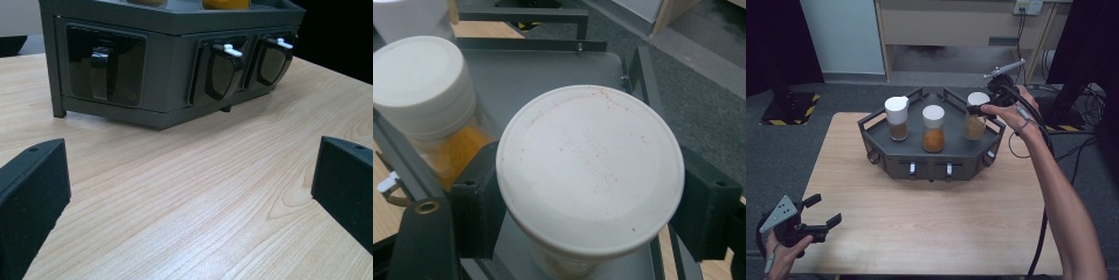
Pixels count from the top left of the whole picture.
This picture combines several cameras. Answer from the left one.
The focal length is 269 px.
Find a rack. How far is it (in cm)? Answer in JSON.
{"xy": [160, 76], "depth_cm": 33.1}
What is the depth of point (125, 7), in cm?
29.1
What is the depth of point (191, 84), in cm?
36.4
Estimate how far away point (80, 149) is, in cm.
32.8
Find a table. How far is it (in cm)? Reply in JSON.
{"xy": [179, 194], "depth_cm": 28.7}
